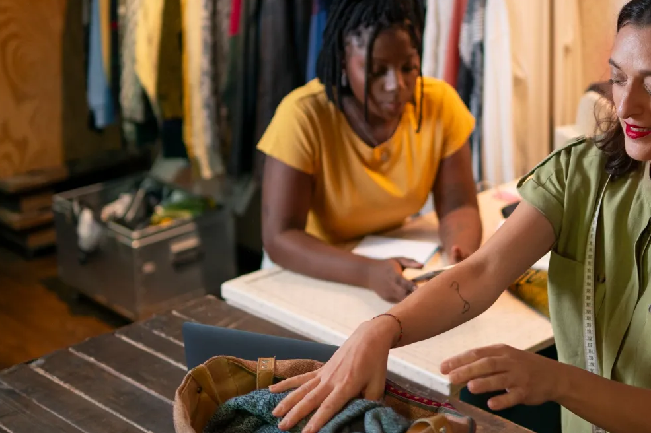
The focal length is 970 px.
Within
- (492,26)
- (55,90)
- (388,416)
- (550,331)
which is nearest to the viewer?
(388,416)

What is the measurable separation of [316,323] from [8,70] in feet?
8.99

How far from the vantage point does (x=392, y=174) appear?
7.44ft

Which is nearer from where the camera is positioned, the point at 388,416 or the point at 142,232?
the point at 388,416

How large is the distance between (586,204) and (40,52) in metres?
3.19

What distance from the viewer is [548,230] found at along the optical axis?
1497mm

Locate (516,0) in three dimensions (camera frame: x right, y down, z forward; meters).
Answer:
(0.55, -0.63, 2.80)

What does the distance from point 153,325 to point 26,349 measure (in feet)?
5.98

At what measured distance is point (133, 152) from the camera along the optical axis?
458 centimetres

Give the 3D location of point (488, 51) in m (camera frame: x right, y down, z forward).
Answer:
(0.48, -0.49, 2.84)

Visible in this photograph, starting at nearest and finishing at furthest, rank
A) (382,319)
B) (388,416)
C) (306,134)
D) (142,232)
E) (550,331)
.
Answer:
(388,416), (382,319), (550,331), (306,134), (142,232)

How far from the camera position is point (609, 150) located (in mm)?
1462

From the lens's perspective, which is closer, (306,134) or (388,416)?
(388,416)

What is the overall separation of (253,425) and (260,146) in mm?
1159

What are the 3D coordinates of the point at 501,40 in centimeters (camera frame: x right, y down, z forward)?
(51, -51, 280)

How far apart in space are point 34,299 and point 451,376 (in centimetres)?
314

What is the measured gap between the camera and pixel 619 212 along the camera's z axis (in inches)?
56.6

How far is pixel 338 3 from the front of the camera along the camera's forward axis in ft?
7.24

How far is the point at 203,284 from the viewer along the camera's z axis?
3.70m

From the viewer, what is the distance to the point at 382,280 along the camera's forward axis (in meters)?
1.93

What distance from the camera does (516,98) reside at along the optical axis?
2.94 meters

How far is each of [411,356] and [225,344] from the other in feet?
1.27
